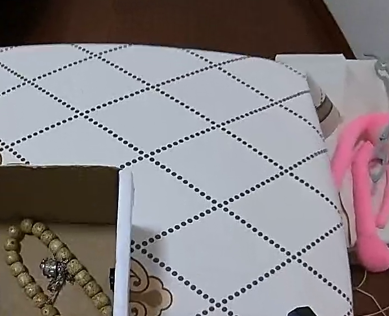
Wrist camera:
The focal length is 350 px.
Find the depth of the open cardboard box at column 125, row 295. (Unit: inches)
Roughly 5.2 inches.
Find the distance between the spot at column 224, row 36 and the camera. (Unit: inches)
Roughly 41.1 inches.
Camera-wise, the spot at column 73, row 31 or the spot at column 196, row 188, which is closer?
The spot at column 196, row 188.
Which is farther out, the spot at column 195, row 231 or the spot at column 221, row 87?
The spot at column 221, row 87.
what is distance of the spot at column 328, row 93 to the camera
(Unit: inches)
Roughly 26.7 inches.
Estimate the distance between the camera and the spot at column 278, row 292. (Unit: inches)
Roughly 8.5 inches.
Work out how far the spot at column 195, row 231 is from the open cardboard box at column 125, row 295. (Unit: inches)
Roughly 3.9 inches.
